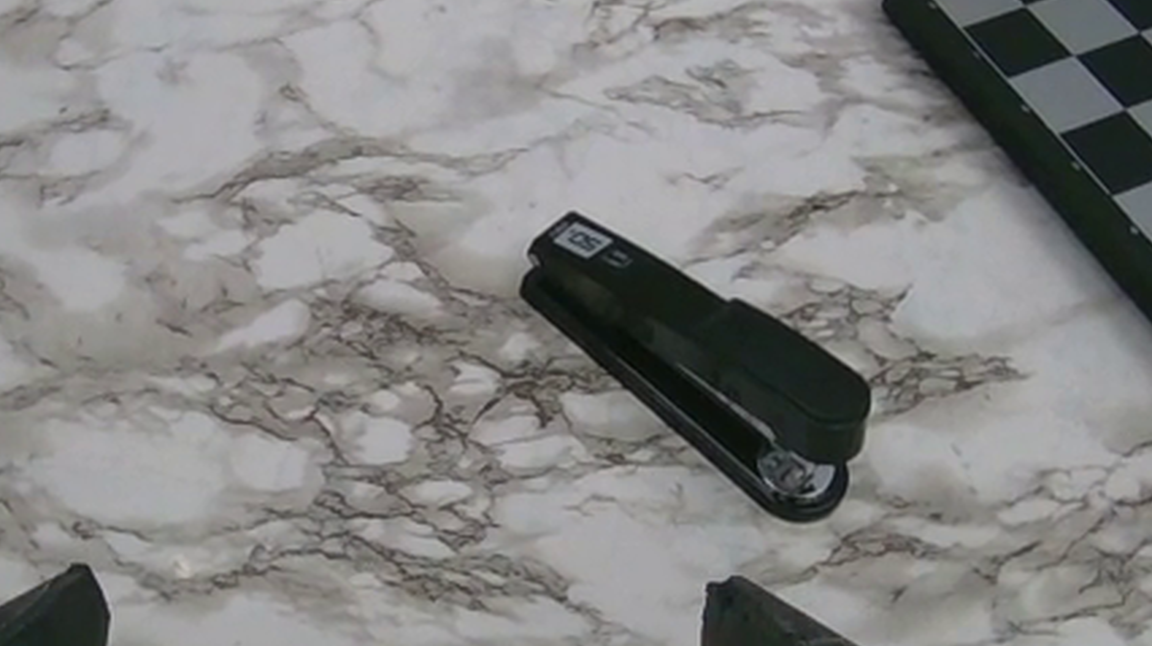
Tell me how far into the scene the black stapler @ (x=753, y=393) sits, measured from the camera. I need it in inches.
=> Roughly 14.4 in.
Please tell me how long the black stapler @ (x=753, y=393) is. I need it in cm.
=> Roughly 14.5 cm.
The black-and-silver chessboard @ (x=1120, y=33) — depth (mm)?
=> Approximately 473 mm.
